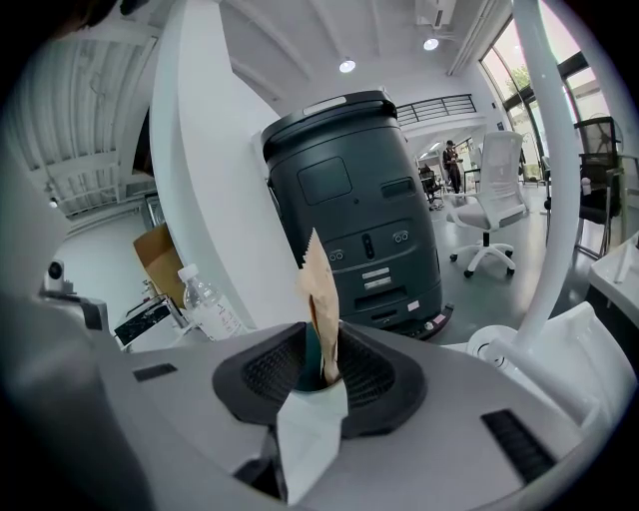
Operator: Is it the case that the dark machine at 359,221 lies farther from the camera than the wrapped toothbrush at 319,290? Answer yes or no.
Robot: Yes.
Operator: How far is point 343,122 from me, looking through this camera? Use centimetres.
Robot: The camera is 38.1 centimetres from point 343,122.
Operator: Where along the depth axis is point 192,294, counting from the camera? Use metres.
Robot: Its depth is about 0.174 metres.
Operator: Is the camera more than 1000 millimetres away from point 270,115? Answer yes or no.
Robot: Yes.
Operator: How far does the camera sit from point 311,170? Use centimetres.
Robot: Estimated at 44.0 centimetres.
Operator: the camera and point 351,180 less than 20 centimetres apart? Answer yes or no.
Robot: No.
